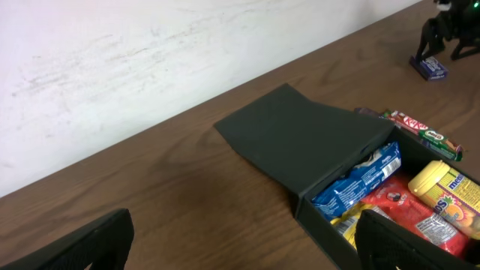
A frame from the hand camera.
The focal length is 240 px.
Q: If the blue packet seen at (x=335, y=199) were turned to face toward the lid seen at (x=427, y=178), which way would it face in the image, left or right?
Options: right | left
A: right
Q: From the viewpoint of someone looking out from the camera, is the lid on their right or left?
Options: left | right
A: right
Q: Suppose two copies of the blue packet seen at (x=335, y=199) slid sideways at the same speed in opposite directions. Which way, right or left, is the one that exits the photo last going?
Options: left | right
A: left
